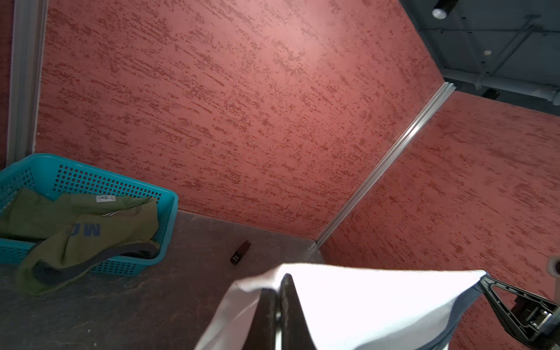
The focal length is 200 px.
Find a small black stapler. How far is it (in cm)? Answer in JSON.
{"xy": [241, 251], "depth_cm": 70.8}
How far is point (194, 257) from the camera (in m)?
0.643
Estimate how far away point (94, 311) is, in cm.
42.1
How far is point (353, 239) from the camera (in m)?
1.007
